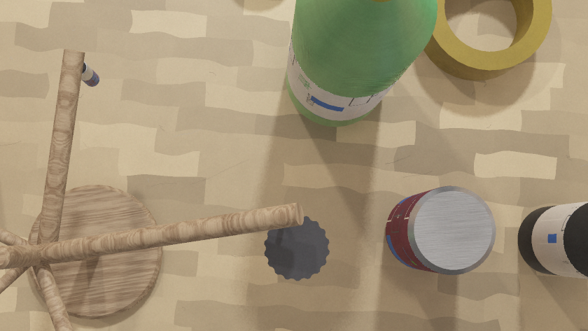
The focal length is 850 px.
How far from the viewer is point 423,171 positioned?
755mm

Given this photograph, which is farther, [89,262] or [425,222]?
[89,262]

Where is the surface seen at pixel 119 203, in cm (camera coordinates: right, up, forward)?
(-14.9, -3.2, 72.9)

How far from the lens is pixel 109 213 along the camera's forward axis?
28.67 inches

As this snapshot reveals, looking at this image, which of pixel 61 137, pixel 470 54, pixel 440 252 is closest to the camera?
pixel 61 137

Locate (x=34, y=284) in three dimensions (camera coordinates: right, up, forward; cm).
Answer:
(-22.0, -10.1, 72.3)

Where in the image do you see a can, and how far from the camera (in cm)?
(442,231), 62.9 cm

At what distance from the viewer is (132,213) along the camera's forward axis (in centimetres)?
72.9

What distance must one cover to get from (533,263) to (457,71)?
7.01 inches

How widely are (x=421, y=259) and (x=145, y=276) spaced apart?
0.241 metres

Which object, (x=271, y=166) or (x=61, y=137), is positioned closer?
(x=61, y=137)

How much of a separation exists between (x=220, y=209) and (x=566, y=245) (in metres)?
0.290

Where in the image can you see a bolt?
[297, 250]

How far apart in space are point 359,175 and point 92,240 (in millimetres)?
300

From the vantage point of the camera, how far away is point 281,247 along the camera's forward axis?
0.496 metres

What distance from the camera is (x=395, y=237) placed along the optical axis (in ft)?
2.264

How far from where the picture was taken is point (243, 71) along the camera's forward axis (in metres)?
0.758

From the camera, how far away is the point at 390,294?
2.444 feet

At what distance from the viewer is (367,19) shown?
0.483m
